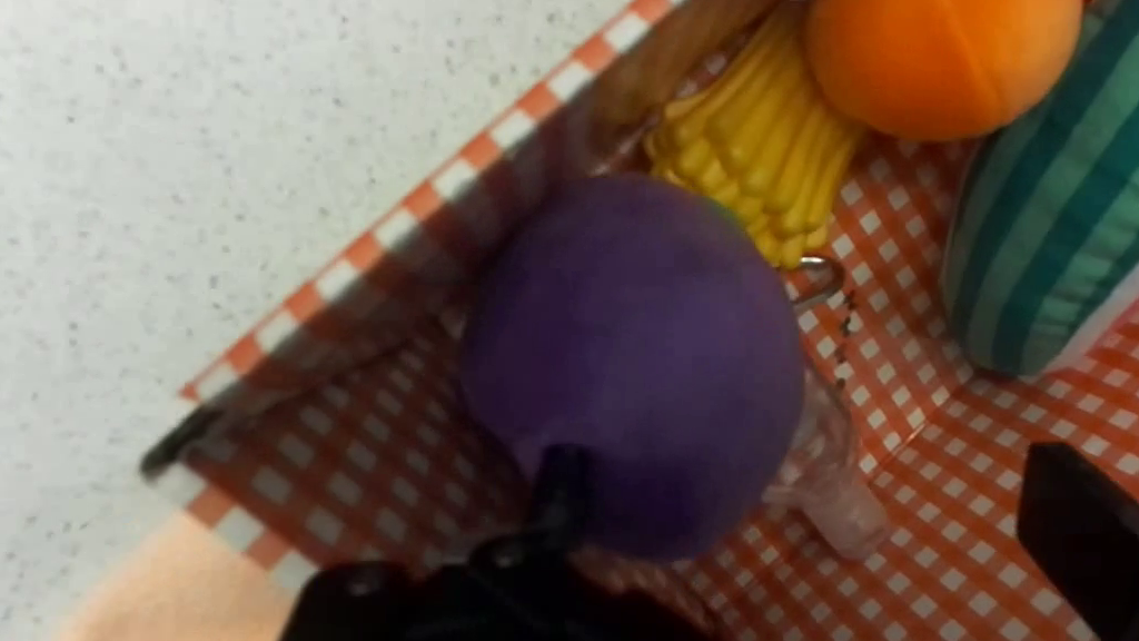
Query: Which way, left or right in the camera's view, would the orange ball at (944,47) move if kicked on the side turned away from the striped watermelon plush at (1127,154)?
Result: Right
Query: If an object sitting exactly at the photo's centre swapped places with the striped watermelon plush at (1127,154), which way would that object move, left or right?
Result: Right
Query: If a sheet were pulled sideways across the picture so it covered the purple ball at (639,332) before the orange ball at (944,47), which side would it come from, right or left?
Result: Left
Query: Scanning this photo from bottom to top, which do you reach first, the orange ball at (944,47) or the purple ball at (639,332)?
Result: The purple ball
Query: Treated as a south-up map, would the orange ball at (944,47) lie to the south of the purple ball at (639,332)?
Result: Yes
